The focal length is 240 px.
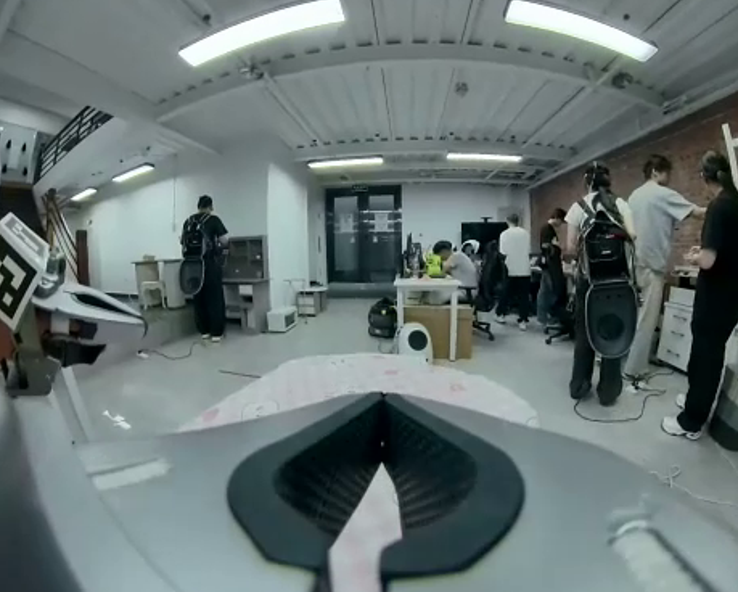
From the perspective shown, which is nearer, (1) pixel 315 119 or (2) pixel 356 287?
(1) pixel 315 119

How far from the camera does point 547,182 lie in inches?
146.10

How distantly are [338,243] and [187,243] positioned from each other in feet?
9.616

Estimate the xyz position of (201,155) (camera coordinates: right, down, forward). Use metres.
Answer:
(-2.721, -2.174, 3.103)

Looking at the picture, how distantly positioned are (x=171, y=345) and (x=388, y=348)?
2.615 m

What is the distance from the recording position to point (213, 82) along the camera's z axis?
1681 millimetres

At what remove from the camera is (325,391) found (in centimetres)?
53.6

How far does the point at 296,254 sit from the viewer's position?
406.8 cm

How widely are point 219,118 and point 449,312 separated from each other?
361.4cm

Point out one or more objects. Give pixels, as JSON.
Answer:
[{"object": "desk", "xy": [430, 291]}]

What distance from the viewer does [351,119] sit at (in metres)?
2.753

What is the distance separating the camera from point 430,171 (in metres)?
4.249

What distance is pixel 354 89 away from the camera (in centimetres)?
209.0

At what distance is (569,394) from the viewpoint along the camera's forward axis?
1412 millimetres

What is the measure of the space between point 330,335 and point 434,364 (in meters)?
1.420

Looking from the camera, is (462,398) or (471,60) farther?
(471,60)

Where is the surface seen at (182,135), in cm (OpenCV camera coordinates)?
(-250.4, -202.5, 237.0)

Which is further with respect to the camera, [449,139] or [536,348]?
[449,139]
